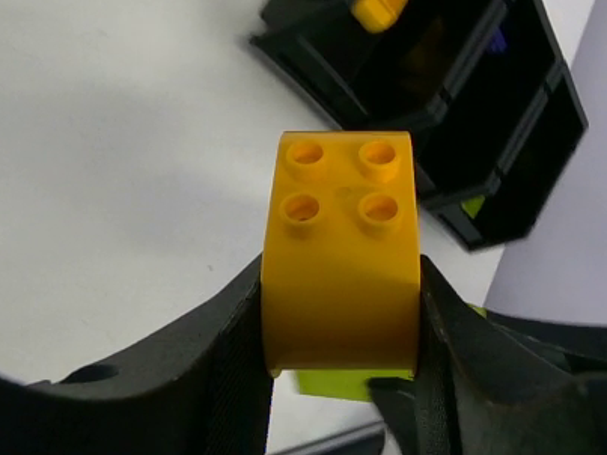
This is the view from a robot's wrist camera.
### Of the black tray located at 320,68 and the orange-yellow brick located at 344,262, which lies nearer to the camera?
orange-yellow brick

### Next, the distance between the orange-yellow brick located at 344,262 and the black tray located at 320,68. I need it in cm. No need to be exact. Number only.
27

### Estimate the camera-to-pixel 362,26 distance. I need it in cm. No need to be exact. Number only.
43

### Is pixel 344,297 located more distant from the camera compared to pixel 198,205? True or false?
false

